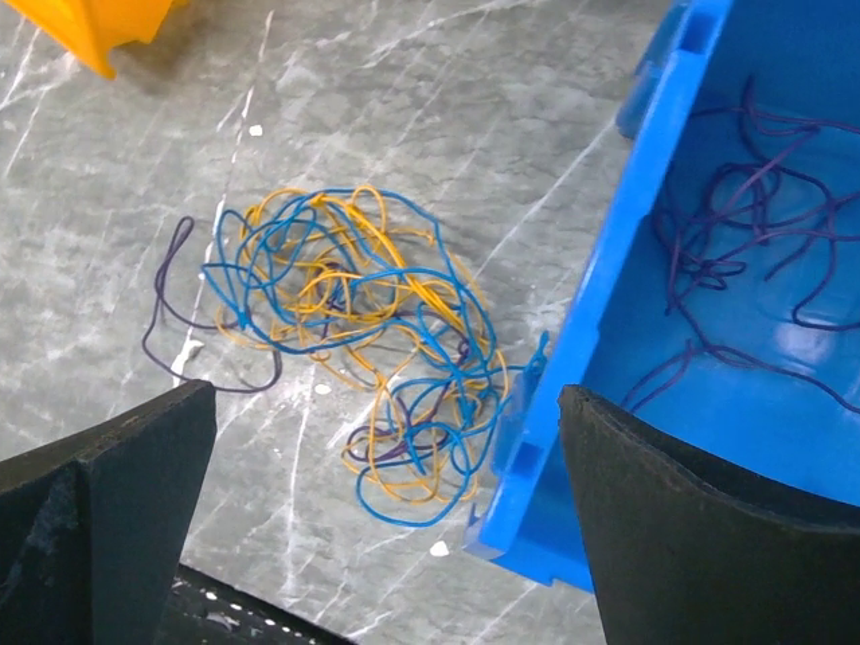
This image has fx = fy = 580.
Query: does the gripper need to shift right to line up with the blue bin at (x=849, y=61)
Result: yep
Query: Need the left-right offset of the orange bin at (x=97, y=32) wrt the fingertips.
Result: 5.5 inches left
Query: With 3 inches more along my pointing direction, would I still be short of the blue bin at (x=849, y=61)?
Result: yep
